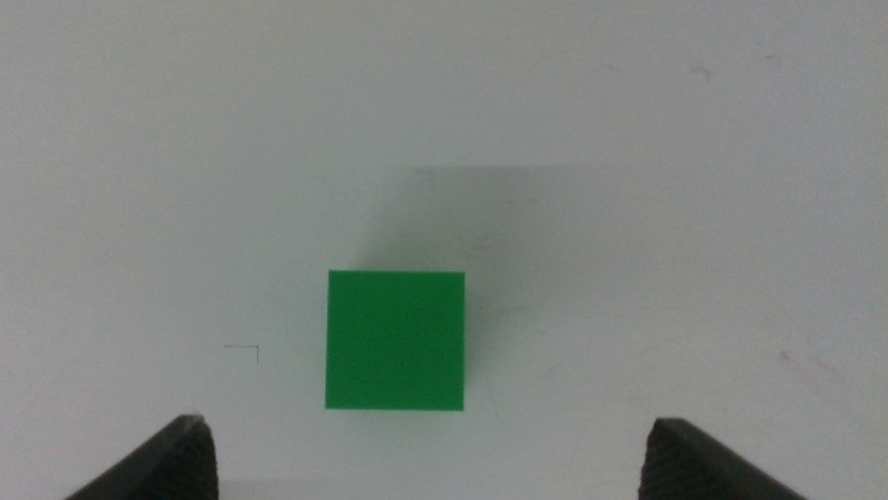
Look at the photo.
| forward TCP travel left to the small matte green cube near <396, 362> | 12.2 centimeters |
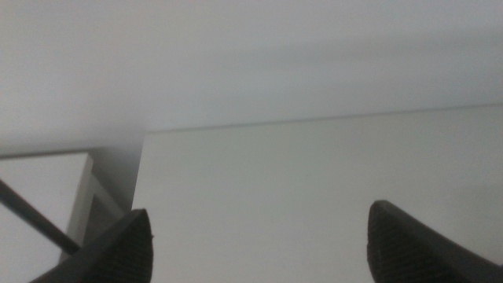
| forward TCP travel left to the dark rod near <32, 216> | 26.1 centimeters |
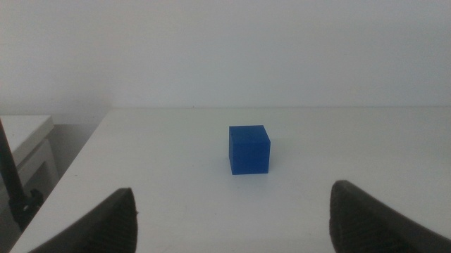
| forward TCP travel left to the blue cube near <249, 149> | 27.5 centimeters |
